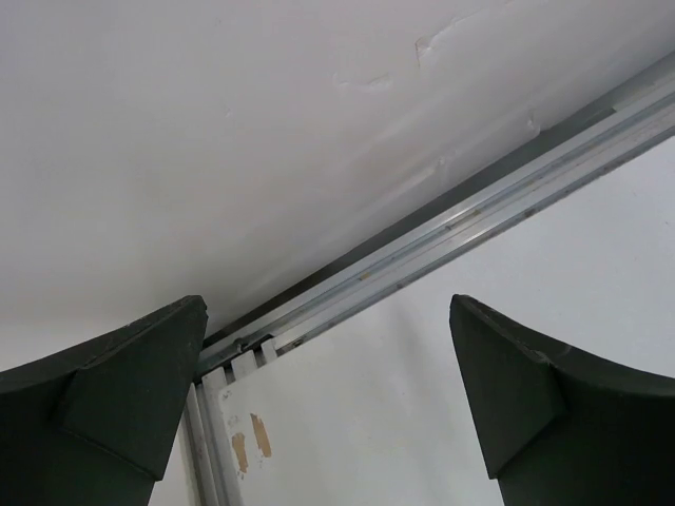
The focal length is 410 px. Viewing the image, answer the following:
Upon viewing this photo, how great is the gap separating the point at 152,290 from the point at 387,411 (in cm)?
19.5

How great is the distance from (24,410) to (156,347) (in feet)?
0.151

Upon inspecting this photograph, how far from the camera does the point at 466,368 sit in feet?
0.430

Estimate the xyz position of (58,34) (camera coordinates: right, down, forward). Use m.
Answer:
(-0.113, -0.090, 0.164)

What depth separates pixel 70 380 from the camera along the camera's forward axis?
7.9 centimetres

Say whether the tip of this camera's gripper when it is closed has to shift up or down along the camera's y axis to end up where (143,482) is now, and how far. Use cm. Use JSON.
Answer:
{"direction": "down", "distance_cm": 4.2}

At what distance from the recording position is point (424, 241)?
32.7 centimetres

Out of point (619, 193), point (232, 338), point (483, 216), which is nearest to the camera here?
point (619, 193)

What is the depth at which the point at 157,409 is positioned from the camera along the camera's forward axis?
114 mm

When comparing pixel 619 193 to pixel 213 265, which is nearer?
pixel 619 193

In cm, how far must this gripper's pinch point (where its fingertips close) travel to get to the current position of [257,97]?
13.1

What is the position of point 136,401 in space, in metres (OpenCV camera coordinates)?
(-0.051, 0.036, 0.103)

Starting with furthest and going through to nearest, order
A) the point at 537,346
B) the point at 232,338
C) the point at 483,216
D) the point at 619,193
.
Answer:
the point at 232,338
the point at 483,216
the point at 619,193
the point at 537,346

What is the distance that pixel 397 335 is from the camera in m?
0.275

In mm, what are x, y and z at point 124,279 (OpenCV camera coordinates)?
(-153, 15, 291)

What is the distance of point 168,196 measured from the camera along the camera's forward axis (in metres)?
0.250

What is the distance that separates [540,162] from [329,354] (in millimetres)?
218

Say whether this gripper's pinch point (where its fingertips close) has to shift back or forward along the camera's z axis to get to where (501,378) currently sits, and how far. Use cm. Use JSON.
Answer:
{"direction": "back", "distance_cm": 4.7}

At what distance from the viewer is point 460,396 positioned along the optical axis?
0.246 meters

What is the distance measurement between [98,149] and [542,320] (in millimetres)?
264

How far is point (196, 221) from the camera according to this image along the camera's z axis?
0.904 ft

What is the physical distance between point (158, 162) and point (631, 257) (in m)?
0.278

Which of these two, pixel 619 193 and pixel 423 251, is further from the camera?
pixel 423 251

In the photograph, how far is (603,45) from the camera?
291 mm

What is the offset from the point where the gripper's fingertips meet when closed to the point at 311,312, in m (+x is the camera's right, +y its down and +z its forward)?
(-0.017, 0.027, 0.185)

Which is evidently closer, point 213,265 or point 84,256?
point 84,256

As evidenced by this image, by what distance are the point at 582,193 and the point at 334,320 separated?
0.190 m
